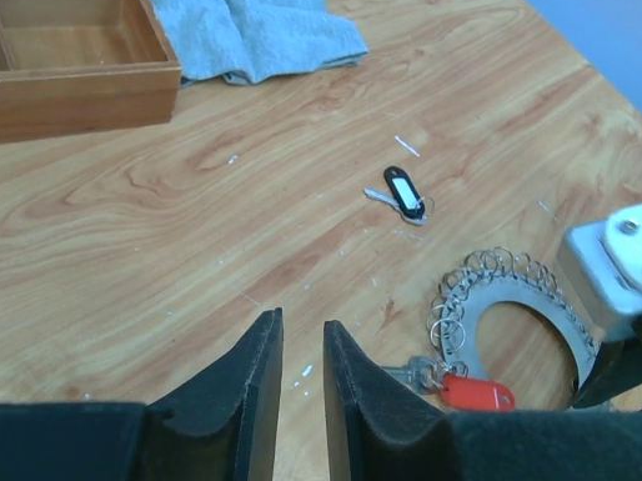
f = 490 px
The red tag at (462, 392) lies to the gripper's right.
Moving straight along its axis, the tool tip reaches the level of the grey cloth at (246, 23) after 295 millimeters.
Distance from the claw tips to the wooden compartment tray at (15, 80) is estimated at 209 millimeters.
Only counting the approach direction, the red tag at (462, 392) is forward of the fingertip plane by 55 millimeters.
In the left-right direction, the grey cloth at (246, 23) is displaced from the claw by 48 millimeters left.
